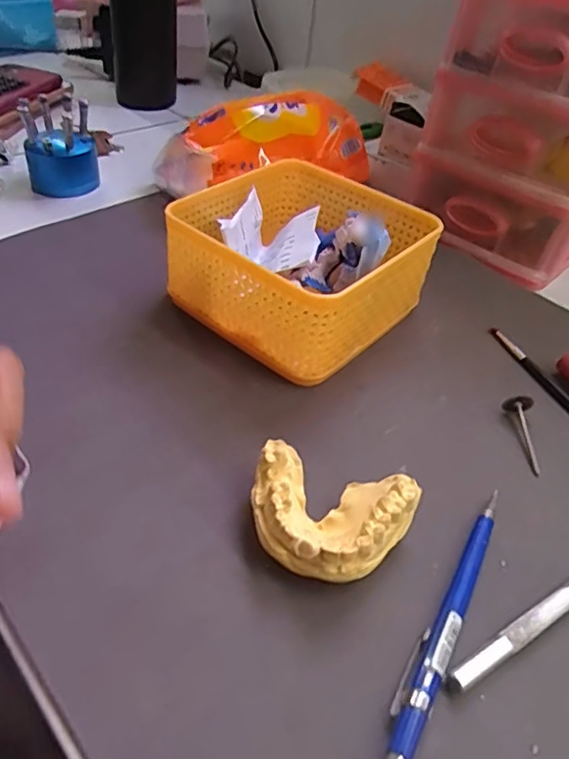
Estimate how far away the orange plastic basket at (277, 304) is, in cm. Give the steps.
Edges: (165, 234), (442, 234)
Actual size ≈ 17.7 cm
Size in the image = 442 - 165 = 277 px
Focal length ≈ 570 px
Distance from the camera = focal length · actual size / size in the image = 570 · 17.7 / 277 = 36.4 cm
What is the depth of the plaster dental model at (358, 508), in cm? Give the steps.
Edges: (250, 489), (407, 533)
Actual size ≈ 7.0 cm
Size in the image = √((407 - 250)² + (533 - 489)²) = 163 px
Distance from the camera = focal length · actual size / size in the image = 570 · 7.0 / 163 = 24.5 cm
